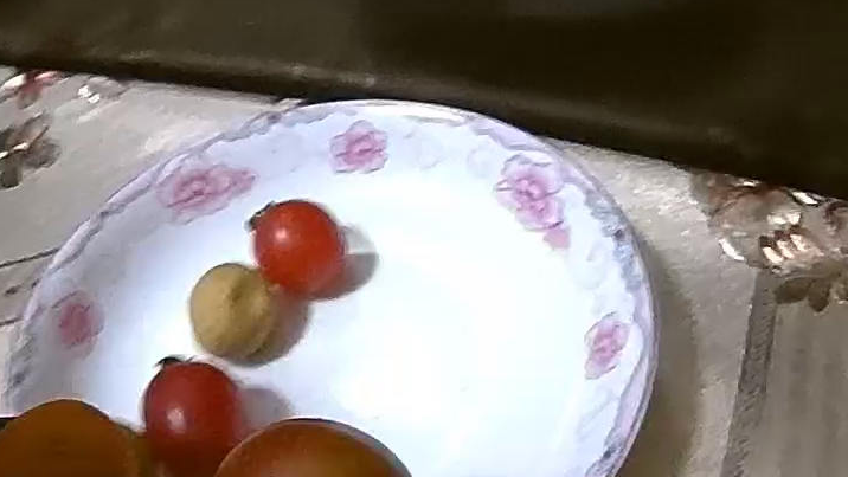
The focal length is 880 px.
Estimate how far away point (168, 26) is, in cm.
33.6
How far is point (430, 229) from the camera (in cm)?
27.5
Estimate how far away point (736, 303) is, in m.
0.246
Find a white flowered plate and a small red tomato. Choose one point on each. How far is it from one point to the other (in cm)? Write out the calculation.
White flowered plate: pixel (492, 329), depth: about 24.9 cm
Small red tomato: pixel (294, 238), depth: about 26.0 cm
Gap in the image plane: about 6.3 cm
Depth gap = 26.0 - 24.9 = 1.1 cm
Distance = sqrt(gap in the image plane^2 + depth gap^2) = sqrt(6.3^2 + 1.1^2) = 6.4 cm
